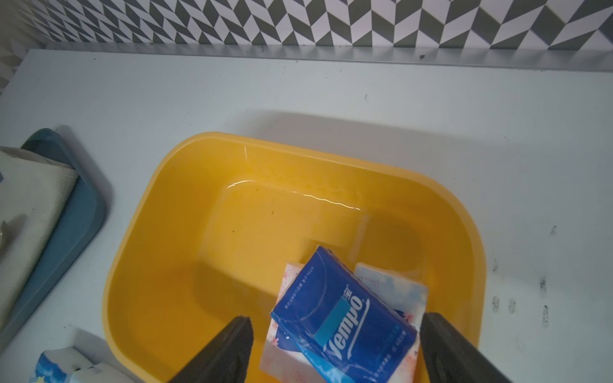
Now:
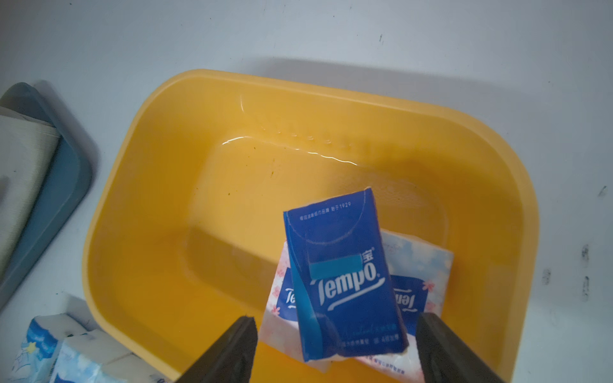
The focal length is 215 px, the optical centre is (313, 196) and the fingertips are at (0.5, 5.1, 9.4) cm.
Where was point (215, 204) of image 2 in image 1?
[219, 240]
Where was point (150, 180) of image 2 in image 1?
[164, 222]
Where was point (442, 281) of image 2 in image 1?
[419, 312]
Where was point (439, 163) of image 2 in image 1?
[412, 208]
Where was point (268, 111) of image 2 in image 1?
[269, 163]
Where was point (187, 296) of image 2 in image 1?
[192, 326]
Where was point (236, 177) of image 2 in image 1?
[240, 216]
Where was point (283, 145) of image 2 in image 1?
[282, 188]
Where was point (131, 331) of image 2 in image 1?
[143, 361]
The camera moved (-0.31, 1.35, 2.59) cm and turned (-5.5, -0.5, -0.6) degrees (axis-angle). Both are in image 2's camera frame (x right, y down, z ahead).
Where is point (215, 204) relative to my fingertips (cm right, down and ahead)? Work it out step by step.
Same point in image 1: (219, 240)
Lens distortion: small, but non-square pixels can throw off triangulation
Depth: about 20.0 cm
Right of the camera = (x - centre x) * depth / focal length = (215 - 313) * 20.0 / 215 = -9.1 cm
Down from the camera = (y - centre y) * depth / focal length = (204 - 196) * 20.0 / 215 = 0.7 cm
Offset = (right, down, depth) - fingertips = (-9.1, 0.7, 20.0) - (0.5, 5.1, 9.4) = (-9.6, -4.4, 10.6) cm
Between the fingers? no
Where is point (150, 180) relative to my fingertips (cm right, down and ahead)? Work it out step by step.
Same point in image 1: (164, 222)
Lens distortion: small, but non-square pixels can throw off triangulation
Depth: about 17.3 cm
Right of the camera: about -13.3 cm
Down from the camera: about -1.2 cm
Offset = (right, down, depth) - fingertips = (-13.3, -1.2, 17.3) - (0.5, 5.1, 9.4) = (-13.8, -6.3, 7.9) cm
Between the fingers? no
